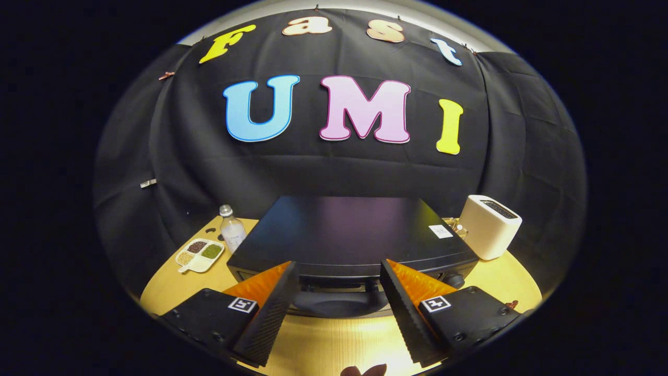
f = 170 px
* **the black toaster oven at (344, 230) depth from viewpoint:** 0.23 meters
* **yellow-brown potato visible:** NO
